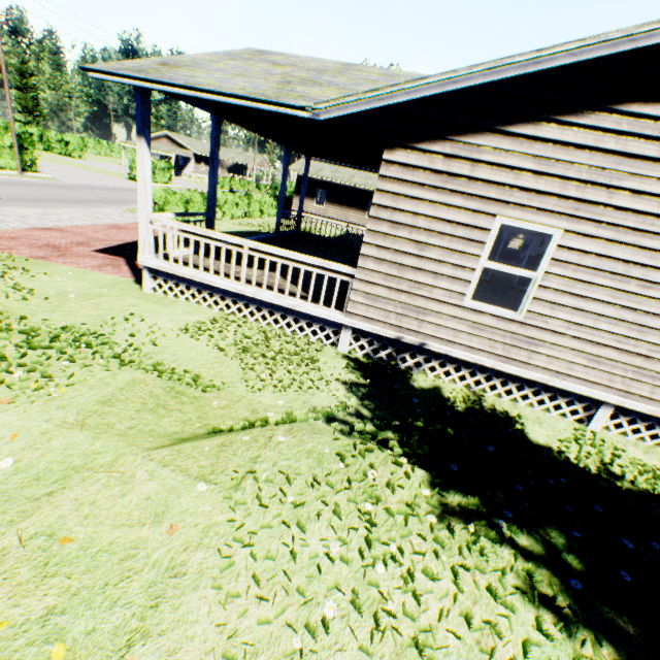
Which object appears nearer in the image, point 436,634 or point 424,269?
point 436,634

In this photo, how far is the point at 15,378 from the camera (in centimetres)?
383

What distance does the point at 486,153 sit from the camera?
5234mm

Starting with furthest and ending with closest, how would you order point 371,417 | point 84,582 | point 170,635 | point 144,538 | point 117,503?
point 371,417 → point 117,503 → point 144,538 → point 84,582 → point 170,635

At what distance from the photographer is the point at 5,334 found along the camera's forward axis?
14.6ft

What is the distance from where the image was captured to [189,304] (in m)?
7.75

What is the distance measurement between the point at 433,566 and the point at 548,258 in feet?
16.7

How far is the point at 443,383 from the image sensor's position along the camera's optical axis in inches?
265

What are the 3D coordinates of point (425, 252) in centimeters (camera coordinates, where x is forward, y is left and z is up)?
(597, -173, 141)

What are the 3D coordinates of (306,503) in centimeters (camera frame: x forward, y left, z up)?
(290, 20, -153)

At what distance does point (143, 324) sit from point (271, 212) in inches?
1094

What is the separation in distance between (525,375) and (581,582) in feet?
13.0

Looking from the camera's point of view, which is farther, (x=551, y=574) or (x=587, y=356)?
(x=587, y=356)

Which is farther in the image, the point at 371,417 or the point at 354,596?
the point at 371,417

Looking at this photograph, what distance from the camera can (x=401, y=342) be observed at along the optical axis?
22.2 ft

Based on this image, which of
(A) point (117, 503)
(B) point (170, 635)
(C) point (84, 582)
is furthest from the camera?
(A) point (117, 503)

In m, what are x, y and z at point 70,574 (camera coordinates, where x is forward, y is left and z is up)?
(2.15, 1.69, -1.59)

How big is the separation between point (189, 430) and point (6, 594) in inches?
85.1

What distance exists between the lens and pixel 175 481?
2.90 m

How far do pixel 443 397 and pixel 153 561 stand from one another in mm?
5206

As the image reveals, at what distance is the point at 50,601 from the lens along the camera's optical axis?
2.00 metres

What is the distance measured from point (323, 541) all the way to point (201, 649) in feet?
3.26

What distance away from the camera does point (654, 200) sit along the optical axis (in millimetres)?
4887
